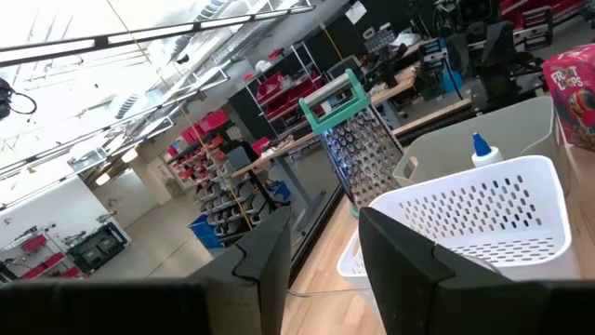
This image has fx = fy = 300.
* **tip-to-red box at [569, 69] offset (meters; count right and down and forward as positive):** (0.31, -0.05, 0.27)
